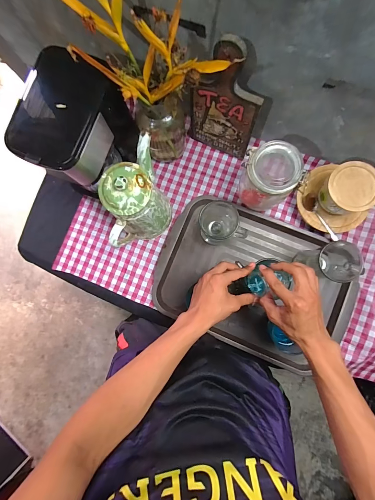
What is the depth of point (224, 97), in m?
0.48
